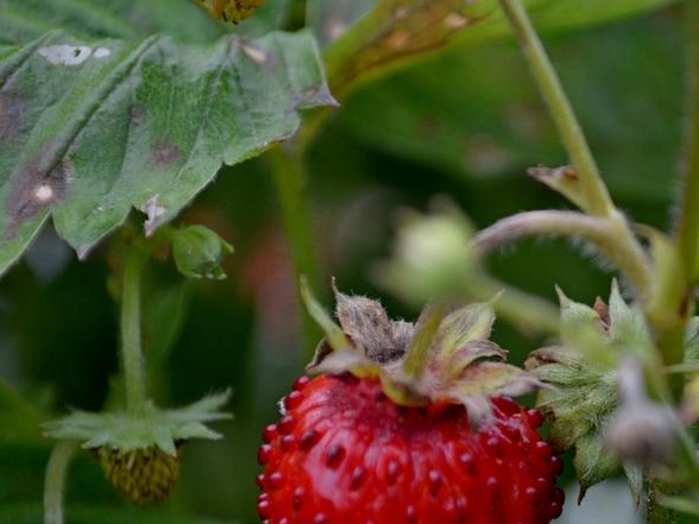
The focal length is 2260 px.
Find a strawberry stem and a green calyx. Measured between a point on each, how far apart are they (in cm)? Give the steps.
Strawberry stem: at (296, 227), depth ≈ 15.1 cm
Green calyx: at (420, 354), depth ≈ 11.6 cm
Difference in the image plane ≈ 1.1 cm
Depth difference = 15.1 - 11.6 = 3.5 cm
Straight-line distance = √(difference in the image plane² + depth difference²) = √(1.1² + 3.5²) = 3.7 cm
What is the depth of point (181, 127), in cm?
12.8
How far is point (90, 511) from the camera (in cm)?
14.2
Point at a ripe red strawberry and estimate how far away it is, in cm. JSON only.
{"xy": [408, 512], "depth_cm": 11.5}
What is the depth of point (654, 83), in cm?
18.8
